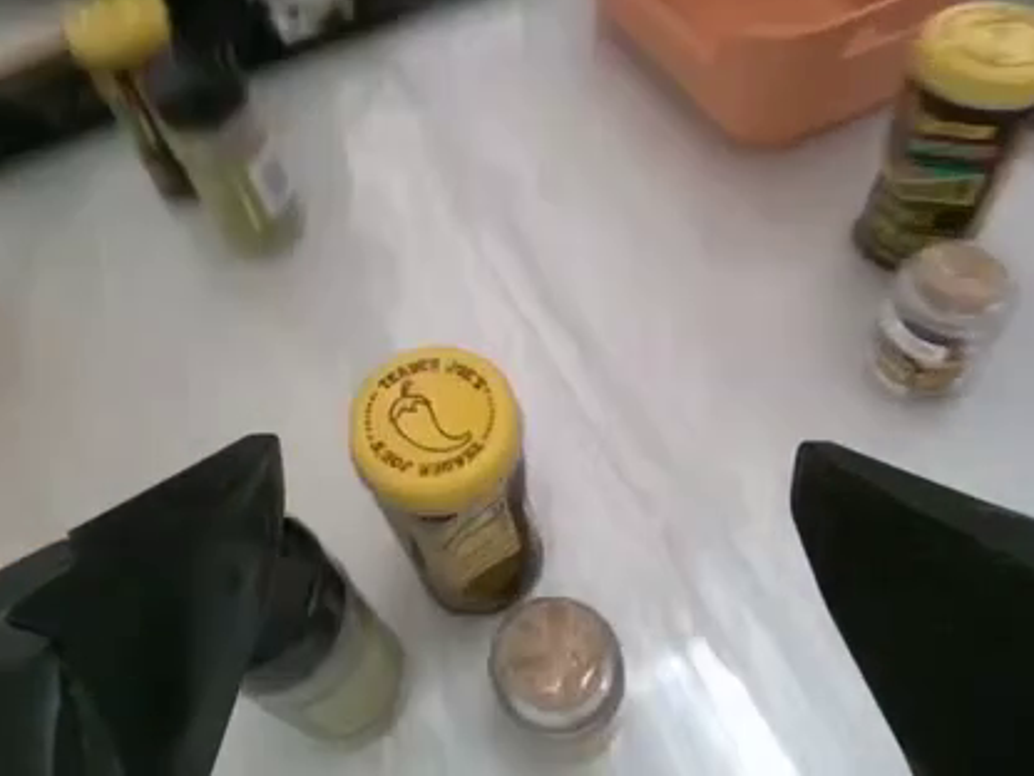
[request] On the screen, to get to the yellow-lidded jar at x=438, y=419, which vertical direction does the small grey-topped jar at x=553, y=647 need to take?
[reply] up
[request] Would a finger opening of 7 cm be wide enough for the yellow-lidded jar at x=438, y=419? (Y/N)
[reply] Y
